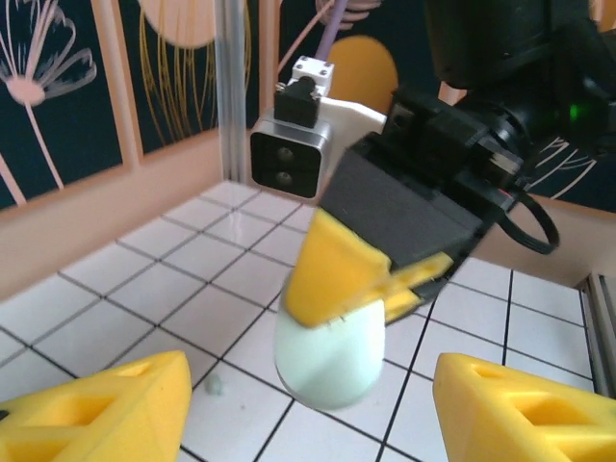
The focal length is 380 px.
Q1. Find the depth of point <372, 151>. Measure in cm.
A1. 16.5 cm from the camera.

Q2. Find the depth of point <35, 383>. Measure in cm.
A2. It's 40.0 cm away.

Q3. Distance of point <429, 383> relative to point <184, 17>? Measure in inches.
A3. My estimate is 26.8 in.

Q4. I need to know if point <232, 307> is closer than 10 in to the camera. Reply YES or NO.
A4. NO

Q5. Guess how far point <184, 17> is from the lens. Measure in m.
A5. Around 0.648 m.

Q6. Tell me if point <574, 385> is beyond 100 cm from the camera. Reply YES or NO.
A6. NO

